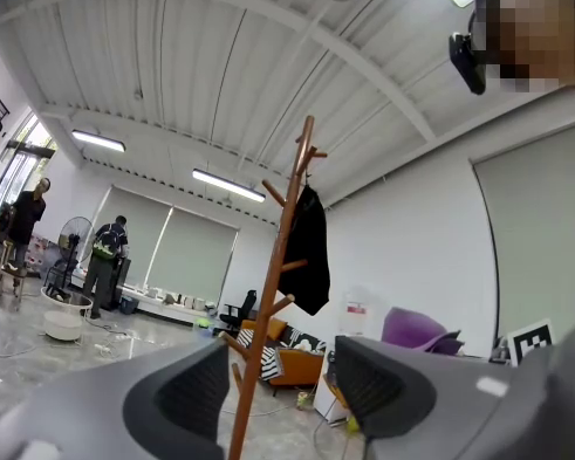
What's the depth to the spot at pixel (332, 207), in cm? 304.8
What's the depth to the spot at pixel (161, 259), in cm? 333.0
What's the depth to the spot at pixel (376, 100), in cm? 141.9
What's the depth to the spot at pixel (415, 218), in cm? 156.3
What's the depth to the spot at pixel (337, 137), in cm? 193.9
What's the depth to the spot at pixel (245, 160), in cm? 253.6
